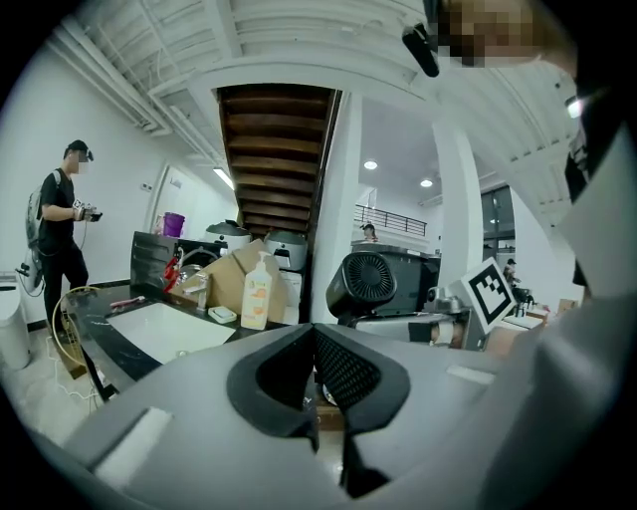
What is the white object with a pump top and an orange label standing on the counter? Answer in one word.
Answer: Bottle
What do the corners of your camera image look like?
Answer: Dark and blacked out
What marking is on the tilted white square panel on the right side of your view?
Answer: It has a black and white blocky pattern, like a fiducial marker.
What is the true 3D distance from the spot near (366, 286) to the point at (259, 163)? Answer in a sentence.
Answer: A string stretched from the spot near (366, 286) to the point at (259, 163) would measure 86.5 in.
